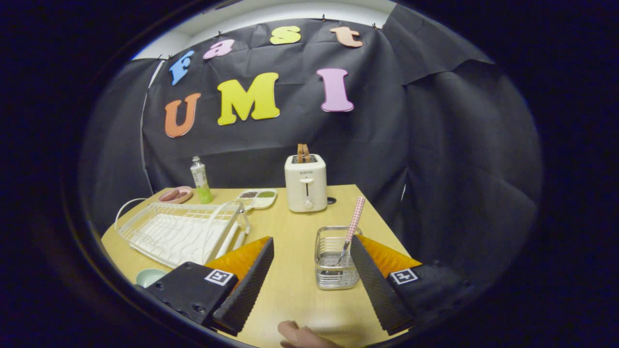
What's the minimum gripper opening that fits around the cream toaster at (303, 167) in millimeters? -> 115
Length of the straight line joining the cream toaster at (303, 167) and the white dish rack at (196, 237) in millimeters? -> 391
